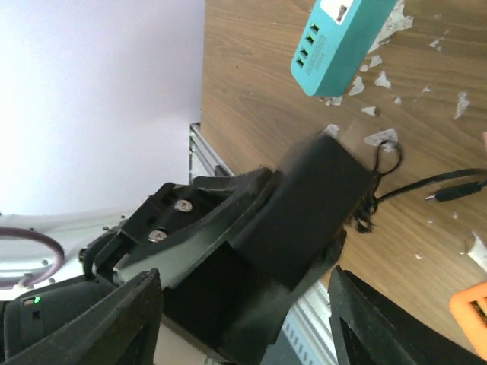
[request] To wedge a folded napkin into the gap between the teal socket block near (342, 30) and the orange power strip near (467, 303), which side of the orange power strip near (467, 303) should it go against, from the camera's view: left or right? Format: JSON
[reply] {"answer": "left"}
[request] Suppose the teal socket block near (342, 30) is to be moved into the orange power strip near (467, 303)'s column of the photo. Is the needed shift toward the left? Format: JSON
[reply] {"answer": "no"}
